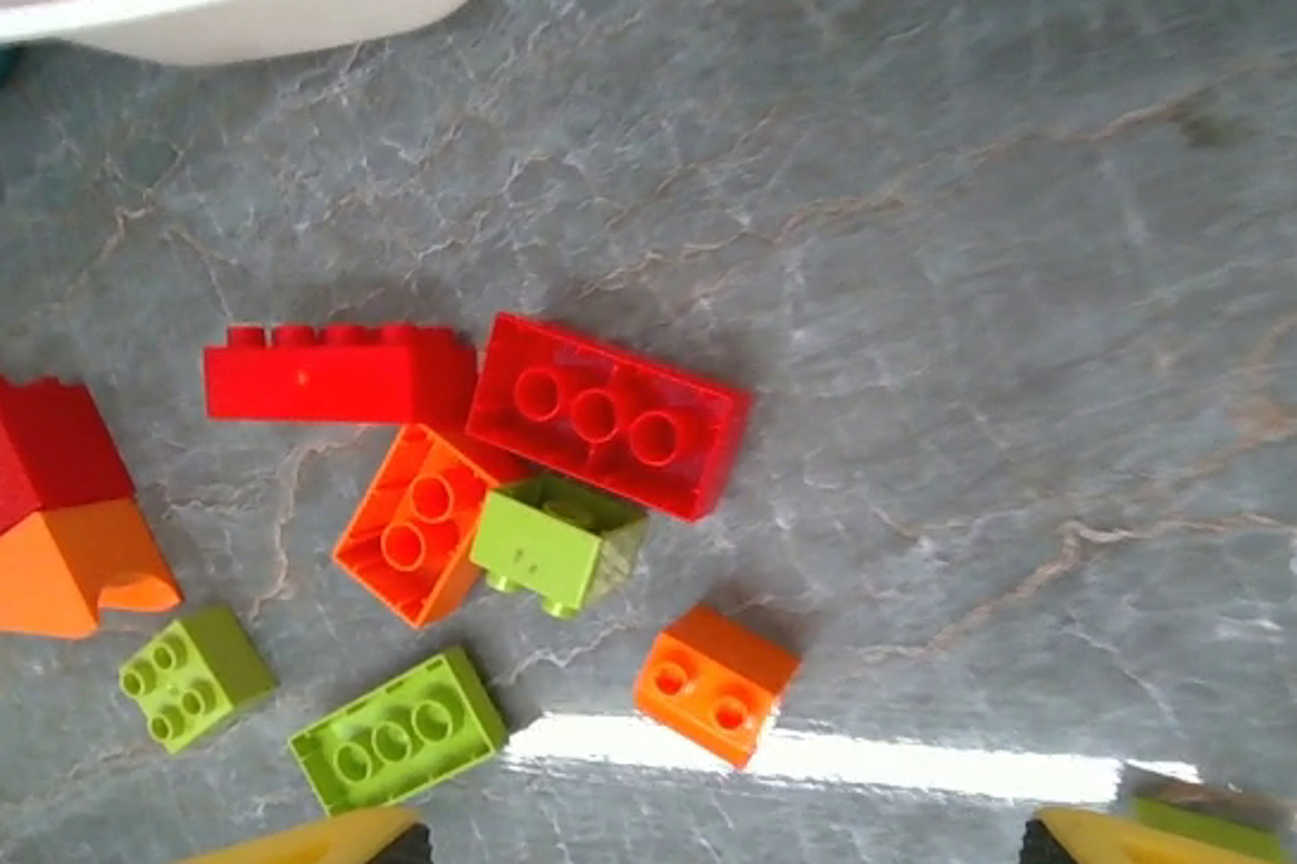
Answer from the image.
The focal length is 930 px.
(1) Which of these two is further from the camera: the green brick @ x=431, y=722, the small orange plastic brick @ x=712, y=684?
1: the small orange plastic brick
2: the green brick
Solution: 2
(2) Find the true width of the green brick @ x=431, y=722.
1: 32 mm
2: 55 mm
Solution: 1
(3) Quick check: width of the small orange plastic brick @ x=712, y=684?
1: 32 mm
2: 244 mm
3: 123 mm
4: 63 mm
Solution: 1
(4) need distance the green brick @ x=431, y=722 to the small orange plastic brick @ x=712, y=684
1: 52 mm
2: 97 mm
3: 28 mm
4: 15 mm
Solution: 2
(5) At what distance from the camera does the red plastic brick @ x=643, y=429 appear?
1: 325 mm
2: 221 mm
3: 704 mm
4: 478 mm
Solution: 2
